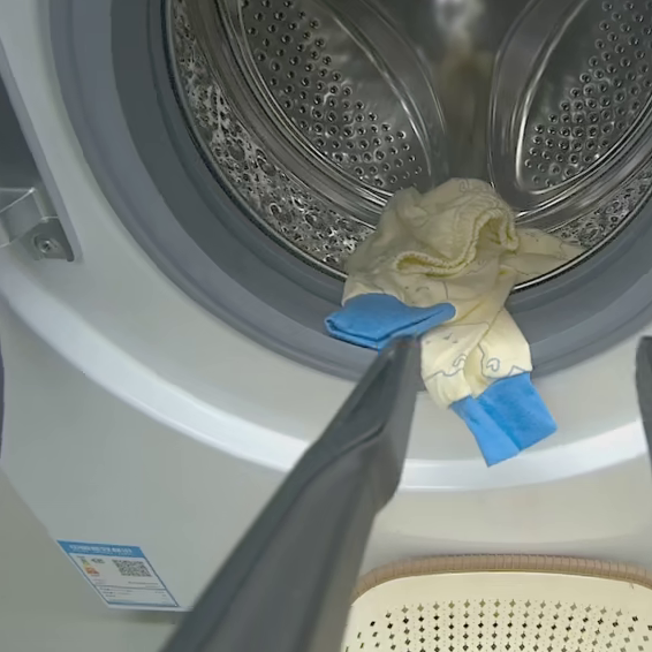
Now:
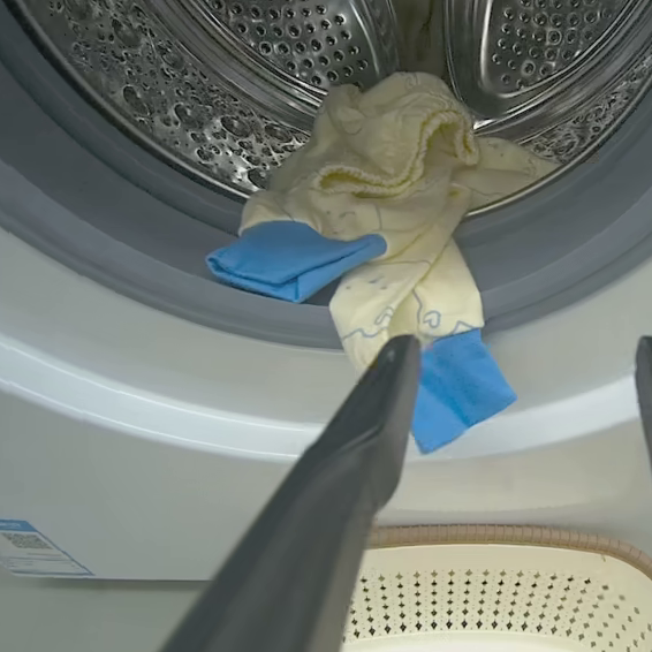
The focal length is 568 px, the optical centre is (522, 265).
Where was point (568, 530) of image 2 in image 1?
[600, 564]
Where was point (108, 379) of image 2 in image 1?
[236, 418]
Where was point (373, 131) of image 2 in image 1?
[435, 225]
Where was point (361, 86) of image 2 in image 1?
[419, 188]
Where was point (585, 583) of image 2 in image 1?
[617, 615]
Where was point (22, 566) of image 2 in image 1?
[119, 598]
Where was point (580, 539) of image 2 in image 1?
[610, 570]
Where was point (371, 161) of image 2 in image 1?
[432, 248]
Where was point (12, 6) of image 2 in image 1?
[195, 140]
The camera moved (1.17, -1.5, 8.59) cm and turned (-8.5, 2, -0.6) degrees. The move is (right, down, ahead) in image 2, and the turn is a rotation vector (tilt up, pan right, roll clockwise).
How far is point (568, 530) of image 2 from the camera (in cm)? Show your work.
Same point in image 1: (600, 564)
Lens distortion: small
Without the rotation = (600, 564) rotated by (8.5, -2, 0.6) degrees = (573, 463)
Disparity in y = 463 - 530 = -67 px
Pixels from centre = 463 - 265 = 198 px
Depth = (focal length * move down - pixels from centre * move ahead) / disparity = (568 * (-1.5) - 198 * 8.59) / (-67) = (-852 - 1700.82) / (-67) = -2552.82 / (-67) = 38.1 cm
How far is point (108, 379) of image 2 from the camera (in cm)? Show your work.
Same point in image 1: (236, 418)
Lens distortion: too large to triangulate
Estimated depth: about 28.4 cm
